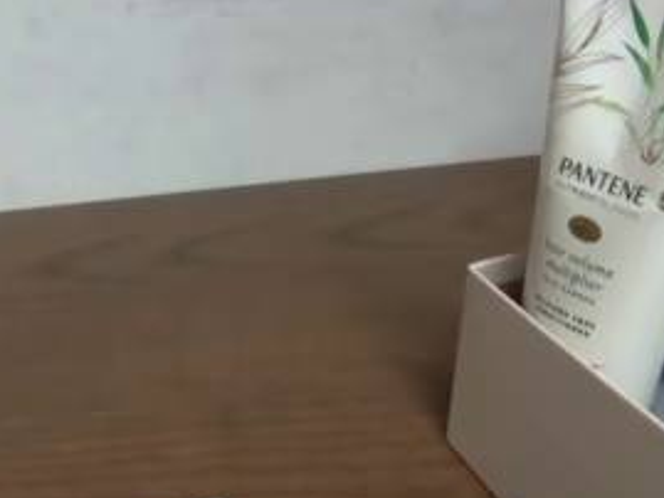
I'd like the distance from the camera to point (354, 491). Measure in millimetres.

342 millimetres.

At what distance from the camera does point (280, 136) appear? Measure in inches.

About 24 inches from the camera.

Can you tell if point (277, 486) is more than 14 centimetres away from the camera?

yes

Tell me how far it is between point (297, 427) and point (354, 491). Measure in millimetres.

It's about 49 millimetres.

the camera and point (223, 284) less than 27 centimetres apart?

no

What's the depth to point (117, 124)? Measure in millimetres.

Somewhere near 576 millimetres.

